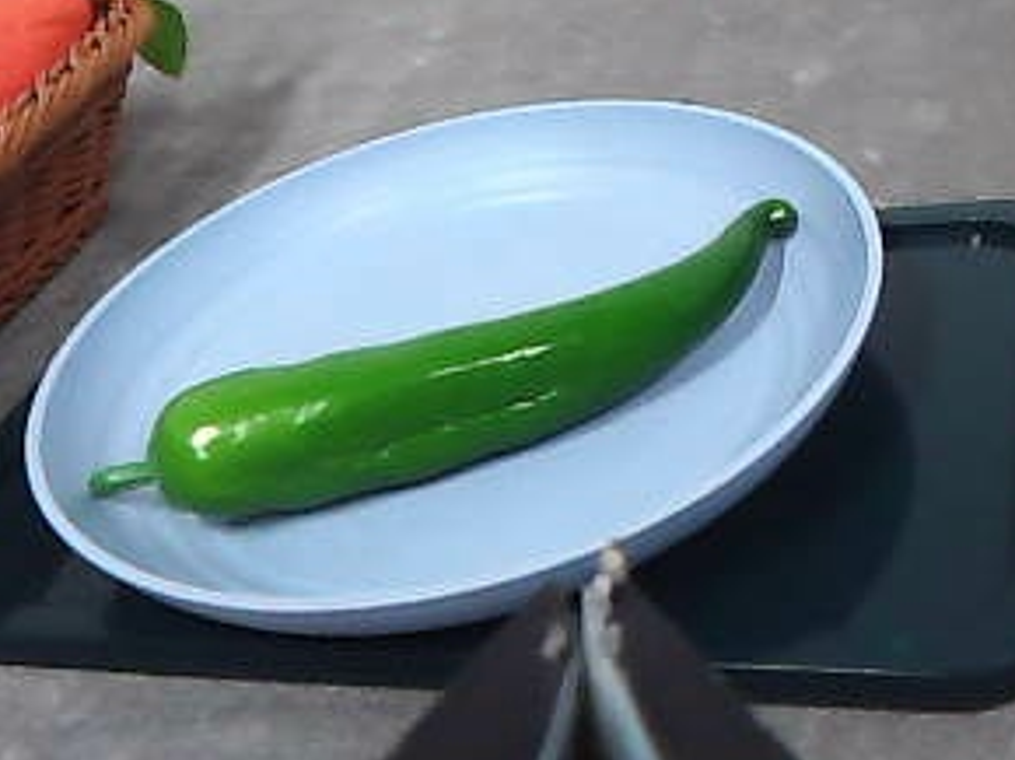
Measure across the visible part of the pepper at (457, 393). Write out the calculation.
True size ≈ 3.0 cm
Opposite edges: (437, 330), (479, 460)
Apparent size = √((479 − 437)² + (460 − 330)²) = 137 px
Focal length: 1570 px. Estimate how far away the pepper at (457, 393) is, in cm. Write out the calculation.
Distance = focal length × true size / apparent size = 1570 × 3.0 / 137 = 34.4 cm
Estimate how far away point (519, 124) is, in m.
0.447
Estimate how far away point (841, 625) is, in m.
0.291
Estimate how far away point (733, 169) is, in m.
0.408
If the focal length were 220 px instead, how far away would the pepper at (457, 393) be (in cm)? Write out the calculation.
Distance = focal length × true size / apparent size = 220 × 3.0 / 137 = 4.8 cm
